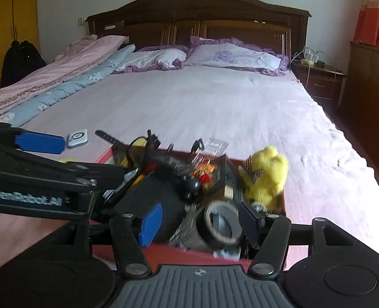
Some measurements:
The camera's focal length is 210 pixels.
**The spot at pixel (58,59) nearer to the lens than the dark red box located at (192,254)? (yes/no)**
no

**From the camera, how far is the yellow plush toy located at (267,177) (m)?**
0.25 meters

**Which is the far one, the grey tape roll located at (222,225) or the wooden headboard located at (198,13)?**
the wooden headboard

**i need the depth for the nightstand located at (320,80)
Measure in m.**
1.34 meters

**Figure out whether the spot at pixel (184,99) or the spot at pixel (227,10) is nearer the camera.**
the spot at pixel (184,99)

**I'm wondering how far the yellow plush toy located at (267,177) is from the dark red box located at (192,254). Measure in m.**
0.13 meters

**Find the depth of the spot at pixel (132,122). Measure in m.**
0.65 meters

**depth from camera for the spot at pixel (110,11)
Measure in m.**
1.70 meters

